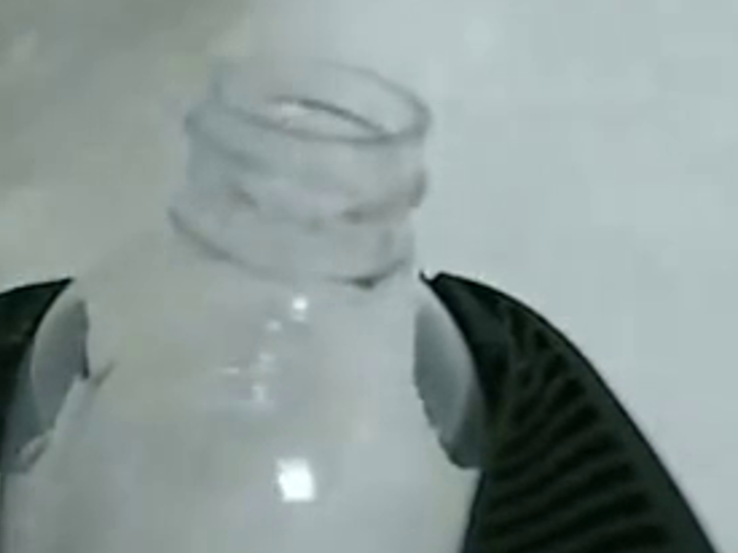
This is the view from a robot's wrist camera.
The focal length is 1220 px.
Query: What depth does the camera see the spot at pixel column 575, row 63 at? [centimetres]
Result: 14.7cm.
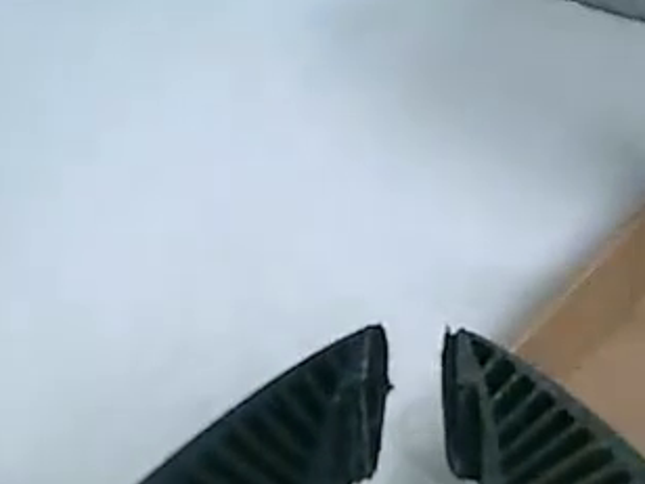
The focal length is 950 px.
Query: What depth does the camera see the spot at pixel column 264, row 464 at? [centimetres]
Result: 10.9cm.
